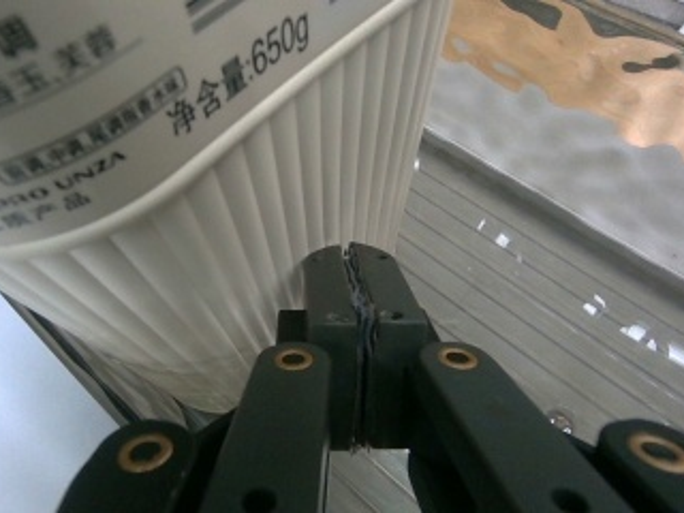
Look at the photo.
Q: Tell me the distance from the camera to the basket floor at (558, 289).
A: approximately 17.4 cm
Q: Given the spot at (605, 73) and the spot at (548, 246), return the one farther from the camera.
A: the spot at (548, 246)
Q: Figure out whether the spot at (629, 234) or the spot at (281, 390) is nearer the camera.
A: the spot at (281, 390)
Q: Estimate how far from the lens the spot at (665, 313) is.
A: approximately 17.0 cm
